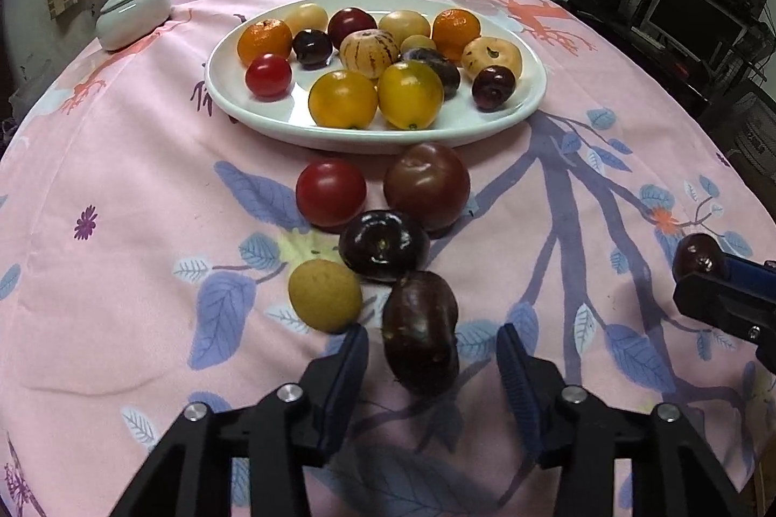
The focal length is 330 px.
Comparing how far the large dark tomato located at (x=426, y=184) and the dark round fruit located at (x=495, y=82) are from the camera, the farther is the dark round fruit.
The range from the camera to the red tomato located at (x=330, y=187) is 13.8 cm.
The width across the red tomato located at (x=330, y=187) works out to 3.2 cm.
